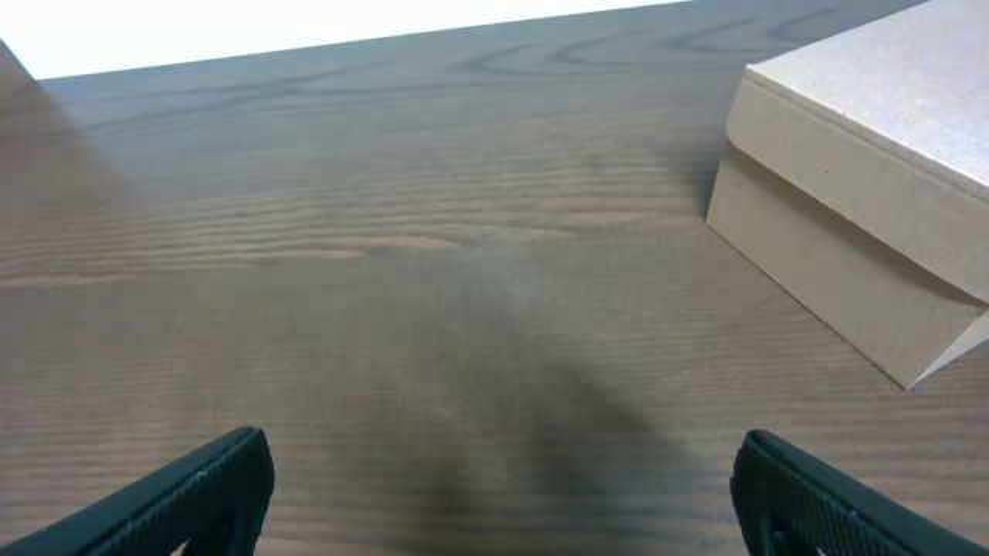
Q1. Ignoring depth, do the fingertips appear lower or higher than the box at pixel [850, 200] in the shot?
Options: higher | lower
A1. lower

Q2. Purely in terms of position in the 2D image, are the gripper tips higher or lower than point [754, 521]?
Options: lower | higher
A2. higher

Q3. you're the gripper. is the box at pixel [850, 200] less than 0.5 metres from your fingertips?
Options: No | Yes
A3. Yes

